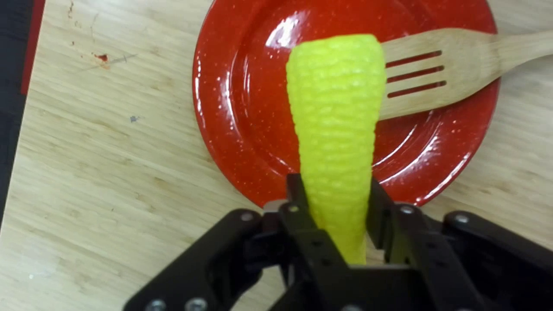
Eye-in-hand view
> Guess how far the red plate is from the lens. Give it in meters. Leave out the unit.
0.300
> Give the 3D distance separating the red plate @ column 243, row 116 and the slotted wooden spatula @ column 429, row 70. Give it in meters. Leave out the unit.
0.162
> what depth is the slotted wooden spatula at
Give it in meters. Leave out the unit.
0.251
